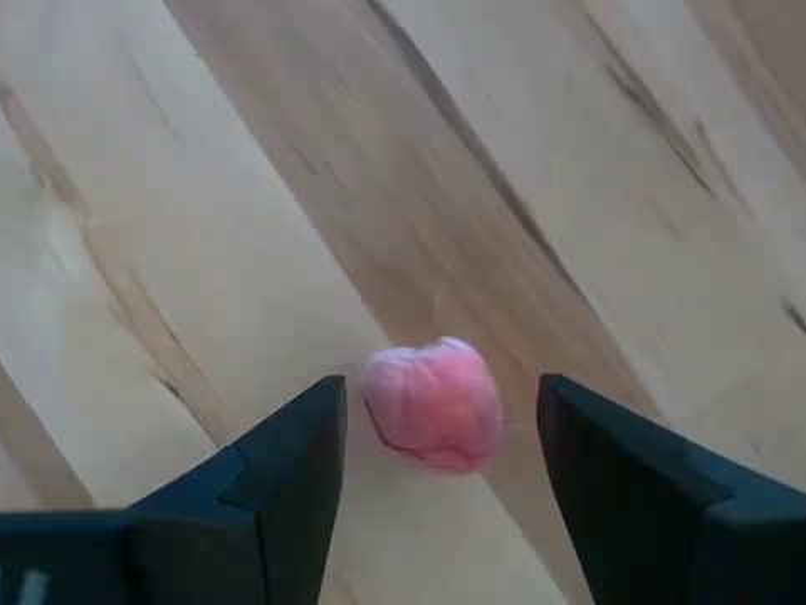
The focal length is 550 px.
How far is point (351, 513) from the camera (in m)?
0.135
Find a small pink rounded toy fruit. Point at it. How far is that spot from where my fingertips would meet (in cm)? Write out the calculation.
Where the fingertips would meet: at (448, 398), depth ≈ 10.9 cm
Small pink rounded toy fruit: at (435, 405), depth ≈ 11.6 cm
Forward = object depth − fingertip depth = 11.6 − 10.9 = 0.7 cm
Right of the fingertips ≈ -0.2 cm
Down from the fingertips ≈ 0.3 cm
Total distance = √(forward² + right² + down²) = √(0.7² + (-0.2)² + 0.3²) = 0.8 cm
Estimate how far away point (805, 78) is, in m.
0.122
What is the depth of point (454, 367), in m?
0.118
